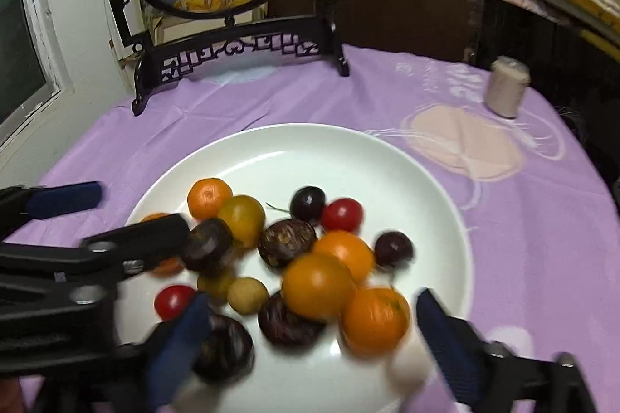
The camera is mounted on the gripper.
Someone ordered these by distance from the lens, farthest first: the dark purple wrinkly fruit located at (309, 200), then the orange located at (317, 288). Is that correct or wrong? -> correct
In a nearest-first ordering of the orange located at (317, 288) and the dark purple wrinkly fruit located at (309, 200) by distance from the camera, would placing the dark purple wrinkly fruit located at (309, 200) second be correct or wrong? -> correct
